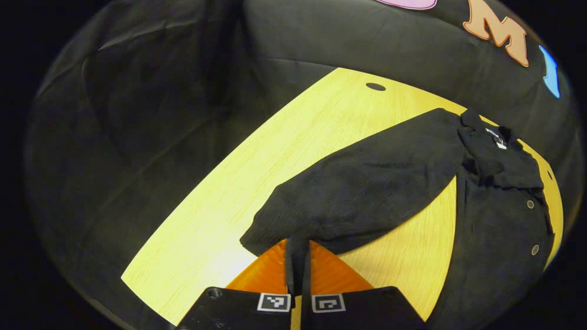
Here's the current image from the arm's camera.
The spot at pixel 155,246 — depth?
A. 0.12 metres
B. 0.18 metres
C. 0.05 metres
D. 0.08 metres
A.
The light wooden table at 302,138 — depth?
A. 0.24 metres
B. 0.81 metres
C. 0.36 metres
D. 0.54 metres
A.
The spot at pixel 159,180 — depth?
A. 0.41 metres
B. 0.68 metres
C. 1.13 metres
A.
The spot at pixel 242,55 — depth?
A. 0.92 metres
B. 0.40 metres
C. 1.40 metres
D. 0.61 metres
D.
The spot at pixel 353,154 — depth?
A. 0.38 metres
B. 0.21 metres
B.
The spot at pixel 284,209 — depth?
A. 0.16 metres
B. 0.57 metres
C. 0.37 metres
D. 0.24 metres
A.
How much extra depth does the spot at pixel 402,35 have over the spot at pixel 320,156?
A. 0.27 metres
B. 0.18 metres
B.
